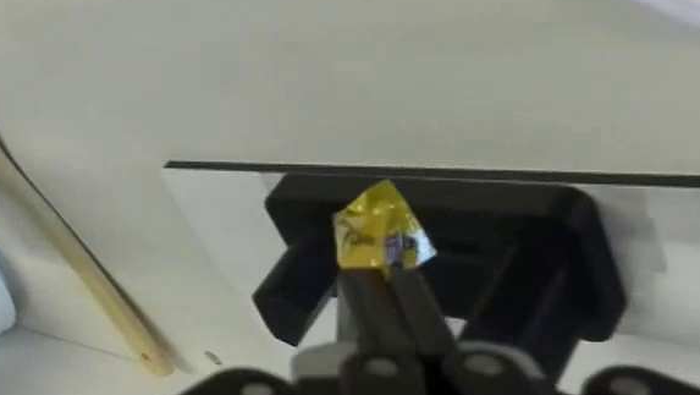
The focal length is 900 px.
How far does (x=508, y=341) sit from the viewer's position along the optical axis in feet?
0.96

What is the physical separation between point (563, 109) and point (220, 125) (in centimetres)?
16.0

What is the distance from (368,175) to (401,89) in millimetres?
46

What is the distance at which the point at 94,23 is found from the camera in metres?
0.38

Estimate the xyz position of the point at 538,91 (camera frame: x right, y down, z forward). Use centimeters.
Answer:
(5.6, -3.2, 28.5)

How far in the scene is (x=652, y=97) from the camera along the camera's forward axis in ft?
0.88

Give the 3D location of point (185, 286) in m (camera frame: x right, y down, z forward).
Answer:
(-0.099, 0.054, 0.529)

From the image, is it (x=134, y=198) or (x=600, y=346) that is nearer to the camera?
(x=600, y=346)

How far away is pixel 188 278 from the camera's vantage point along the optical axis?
51.9cm

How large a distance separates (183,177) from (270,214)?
0.07m

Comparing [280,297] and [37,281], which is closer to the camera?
[280,297]

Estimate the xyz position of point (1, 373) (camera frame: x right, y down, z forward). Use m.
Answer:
(-0.299, 0.152, 0.737)

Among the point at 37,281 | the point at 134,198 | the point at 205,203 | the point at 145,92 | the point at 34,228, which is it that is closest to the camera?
the point at 145,92

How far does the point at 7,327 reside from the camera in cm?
72.9

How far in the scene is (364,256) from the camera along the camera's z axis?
0.590ft

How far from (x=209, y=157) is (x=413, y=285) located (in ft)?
0.88

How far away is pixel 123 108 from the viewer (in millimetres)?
422

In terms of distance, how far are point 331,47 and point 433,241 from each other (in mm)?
79

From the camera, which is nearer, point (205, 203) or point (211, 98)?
point (211, 98)

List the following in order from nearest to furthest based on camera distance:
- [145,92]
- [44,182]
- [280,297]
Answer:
[280,297], [145,92], [44,182]

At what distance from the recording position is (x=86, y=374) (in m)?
0.68

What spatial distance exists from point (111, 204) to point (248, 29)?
0.679 feet

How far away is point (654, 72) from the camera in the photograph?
260 millimetres
